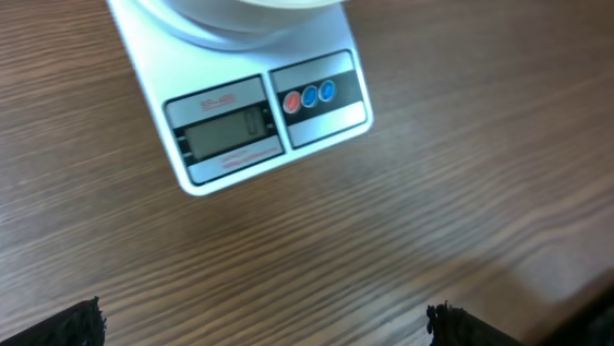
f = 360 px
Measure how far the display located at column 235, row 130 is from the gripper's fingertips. 157 mm
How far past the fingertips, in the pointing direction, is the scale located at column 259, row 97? 168 mm
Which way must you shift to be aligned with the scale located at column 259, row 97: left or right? left
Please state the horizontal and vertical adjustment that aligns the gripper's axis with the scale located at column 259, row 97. left by 10 mm and up by 29 mm
